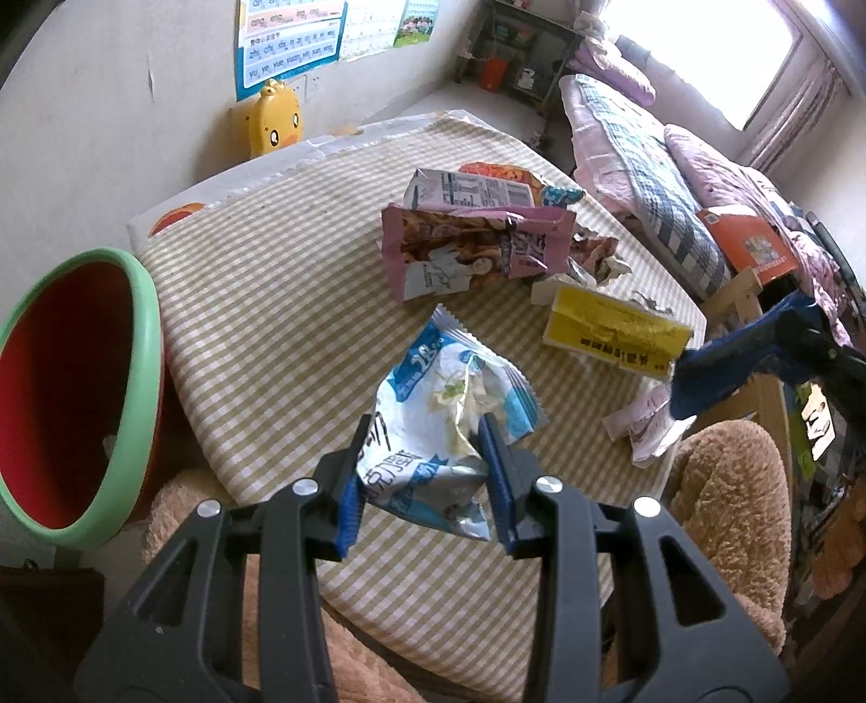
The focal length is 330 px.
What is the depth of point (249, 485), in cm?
16.2
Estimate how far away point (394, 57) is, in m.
0.92
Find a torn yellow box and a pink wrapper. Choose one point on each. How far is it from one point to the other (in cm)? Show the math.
Torn yellow box: at (594, 323), depth ≈ 23.1 cm
Pink wrapper: at (461, 250), depth ≈ 23.3 cm
Difference in the image plane ≈ 11.4 cm
Depth difference = 23.3 − 23.1 = 0.2 cm
Total distance = √(difference in the image plane² + depth difference²) = √(11.4² + 0.2²) = 11.4 cm
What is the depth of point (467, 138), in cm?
41.3
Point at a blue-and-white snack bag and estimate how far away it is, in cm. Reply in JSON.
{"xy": [419, 467], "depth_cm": 9.5}
